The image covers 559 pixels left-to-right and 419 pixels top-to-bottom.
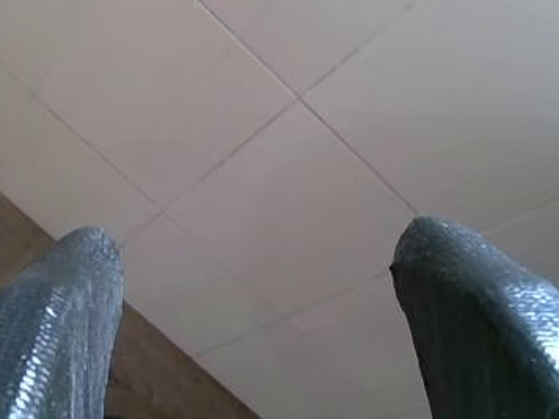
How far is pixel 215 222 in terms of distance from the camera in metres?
0.701

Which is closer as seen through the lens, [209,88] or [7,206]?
[209,88]

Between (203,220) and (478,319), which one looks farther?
(203,220)

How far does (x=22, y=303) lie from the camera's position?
6.7 cm

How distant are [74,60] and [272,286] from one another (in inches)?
13.16

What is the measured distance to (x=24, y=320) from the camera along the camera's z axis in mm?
65

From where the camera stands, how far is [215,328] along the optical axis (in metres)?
0.837

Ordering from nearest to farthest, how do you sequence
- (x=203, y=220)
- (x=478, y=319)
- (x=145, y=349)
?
(x=478, y=319)
(x=203, y=220)
(x=145, y=349)

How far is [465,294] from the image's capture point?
7.8cm

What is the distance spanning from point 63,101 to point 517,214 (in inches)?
18.35

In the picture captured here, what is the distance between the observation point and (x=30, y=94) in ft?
2.242

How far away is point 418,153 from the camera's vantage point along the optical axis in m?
0.543

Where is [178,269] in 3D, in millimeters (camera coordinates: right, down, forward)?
(-129, 75, 783)

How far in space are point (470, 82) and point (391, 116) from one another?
6.9cm

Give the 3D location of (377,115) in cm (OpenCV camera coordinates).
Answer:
(7.9, -7.8, 53.4)

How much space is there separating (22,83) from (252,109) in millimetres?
283

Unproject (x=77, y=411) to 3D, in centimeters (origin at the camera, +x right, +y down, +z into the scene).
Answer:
(-2.3, 2.3, 6.9)

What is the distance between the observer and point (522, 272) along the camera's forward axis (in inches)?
3.10

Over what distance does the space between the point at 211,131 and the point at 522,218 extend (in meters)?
0.288

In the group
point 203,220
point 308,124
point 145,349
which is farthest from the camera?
point 145,349

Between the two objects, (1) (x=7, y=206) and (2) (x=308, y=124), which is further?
(1) (x=7, y=206)

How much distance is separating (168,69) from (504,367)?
0.553m

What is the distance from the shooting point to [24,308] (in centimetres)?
6.7
